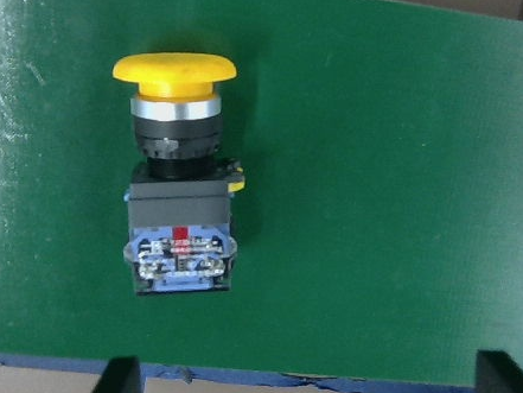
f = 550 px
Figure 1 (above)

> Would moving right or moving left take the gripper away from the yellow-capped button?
right
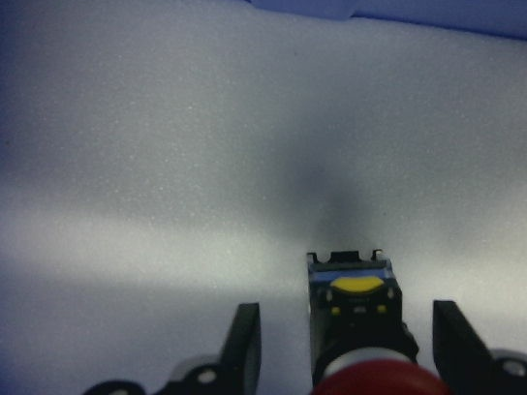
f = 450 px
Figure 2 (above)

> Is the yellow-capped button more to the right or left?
right
